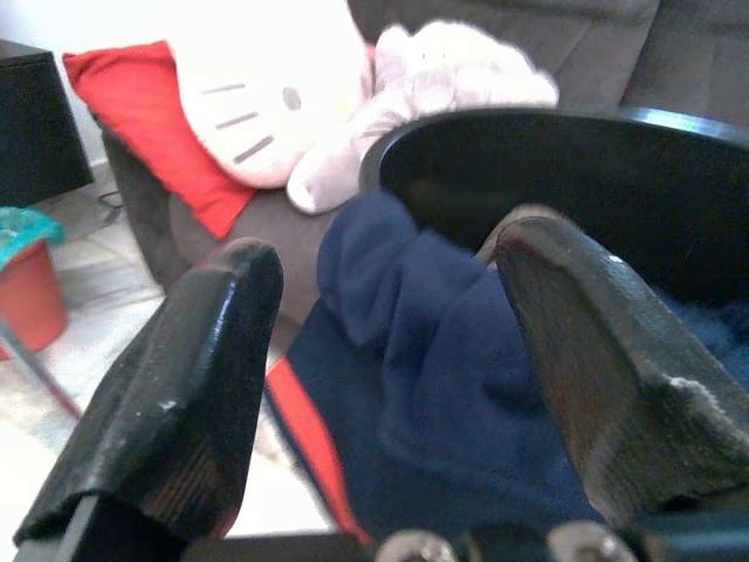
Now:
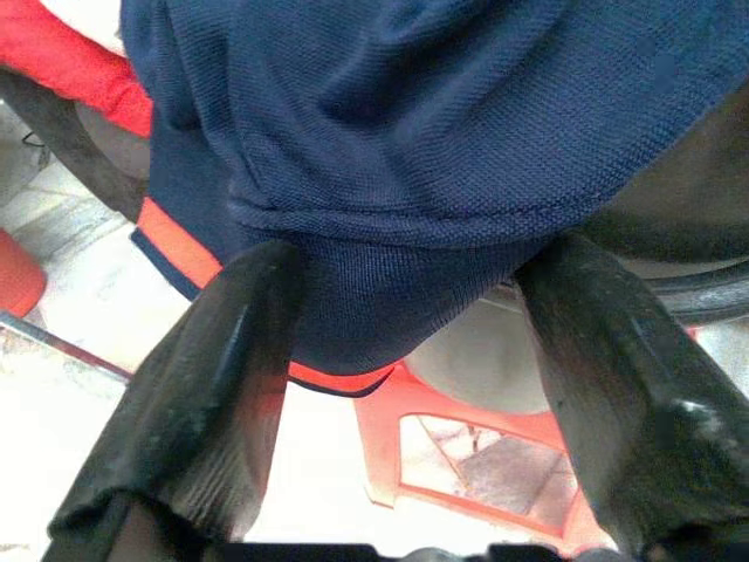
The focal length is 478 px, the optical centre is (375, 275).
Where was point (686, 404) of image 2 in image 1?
on the gripper
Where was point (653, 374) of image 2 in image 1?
on the gripper
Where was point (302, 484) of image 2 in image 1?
out of view
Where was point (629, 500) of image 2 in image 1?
on the gripper
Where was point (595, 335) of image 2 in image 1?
on the gripper
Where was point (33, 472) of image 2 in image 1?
out of view
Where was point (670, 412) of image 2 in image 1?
on the gripper
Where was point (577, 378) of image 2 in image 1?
on the gripper
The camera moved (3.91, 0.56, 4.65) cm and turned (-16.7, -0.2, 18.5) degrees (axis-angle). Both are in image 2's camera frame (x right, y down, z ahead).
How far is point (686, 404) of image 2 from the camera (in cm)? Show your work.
Match in image 1: it moves with the camera, so can't triangulate
Estimated depth ≈ 5.5 cm
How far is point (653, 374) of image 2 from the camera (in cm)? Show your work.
Match in image 1: it moves with the camera, so can't triangulate
Estimated depth ≈ 5.8 cm
